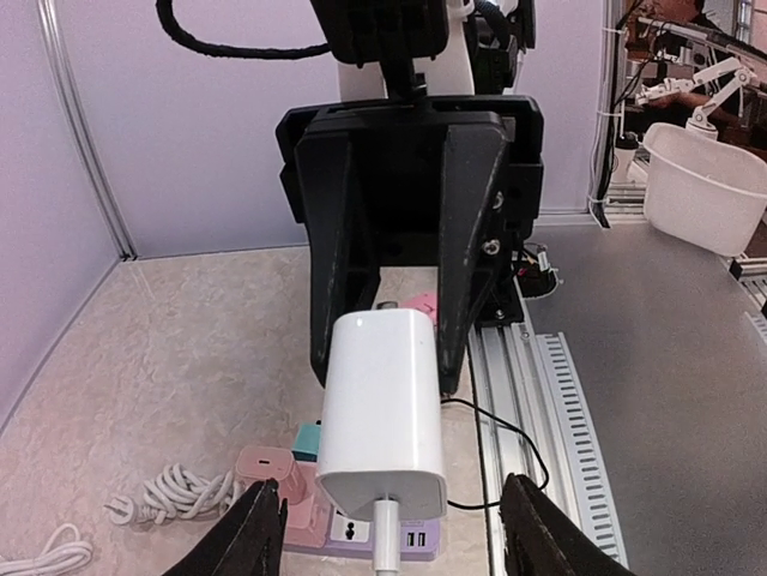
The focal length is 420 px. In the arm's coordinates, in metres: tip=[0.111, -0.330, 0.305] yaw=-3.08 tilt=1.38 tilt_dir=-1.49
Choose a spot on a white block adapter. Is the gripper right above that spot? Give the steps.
White block adapter: at (379, 459)
Spot straight below the gripper: (389, 498)
Gap right in the picture ≈ 0.000 m
Gap up in the picture ≈ -0.002 m
Picture right, in the arm's axes = (cos(yaw), sin(yaw)) = (cos(-3.08), sin(-3.08)) = (-0.998, -0.062)
Picture up, in the arm's axes = (-sin(yaw), cos(yaw)) = (0.062, -0.998)
Move = gap right · picture right + gap up · picture up = 0.000 · (-0.998, -0.062) + (-0.002) · (0.062, -0.998) = (0.000, 0.002) m
Target = tip + move = (0.111, -0.330) + (0.000, 0.002) = (0.111, -0.328) m
Distance to move = √(0.000² + 0.002²) = 0.002 m
Lined up (within 0.02 m)? 0.002 < 0.02, so yes
